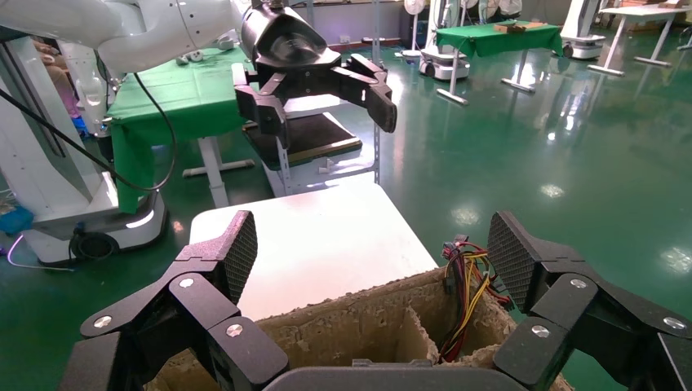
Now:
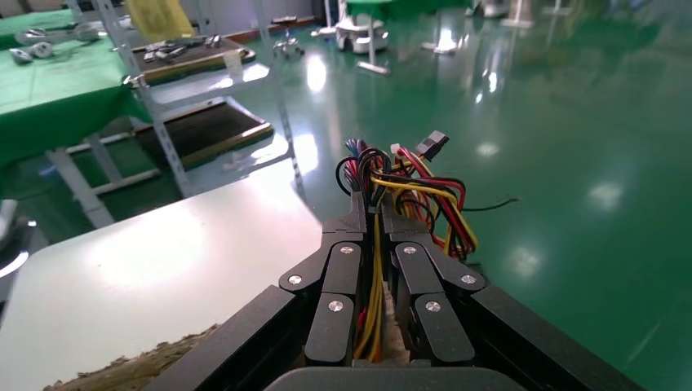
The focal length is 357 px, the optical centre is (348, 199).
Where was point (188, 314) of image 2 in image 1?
[314, 275]
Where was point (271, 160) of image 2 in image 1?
[359, 170]
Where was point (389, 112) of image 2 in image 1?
[462, 139]
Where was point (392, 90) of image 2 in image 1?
[466, 119]
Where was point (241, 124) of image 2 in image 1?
[335, 134]
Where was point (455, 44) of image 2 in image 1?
[536, 81]
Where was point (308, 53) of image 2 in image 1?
[390, 72]
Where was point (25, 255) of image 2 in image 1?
[152, 214]
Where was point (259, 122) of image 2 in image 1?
[350, 135]
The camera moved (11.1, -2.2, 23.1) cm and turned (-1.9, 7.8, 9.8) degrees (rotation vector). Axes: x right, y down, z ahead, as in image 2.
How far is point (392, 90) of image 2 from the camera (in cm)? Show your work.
Match in image 1: (466, 119)
Lens distortion: small
With the camera's turn undone = (466, 119) rotated by (1.9, -7.8, -9.8) degrees = (399, 95)
Disparity in x = 399 - 392 = 7 px, too small to triangulate
Depth ≈ 325.5 cm
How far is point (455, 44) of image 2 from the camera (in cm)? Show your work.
Match in image 1: (536, 81)
Lens distortion: small
With the camera's turn undone = (536, 81) rotated by (1.9, -7.8, -9.8) degrees = (458, 50)
Disparity in y = 50 - 44 = 6 px, too small to triangulate
Depth ≈ 429.1 cm
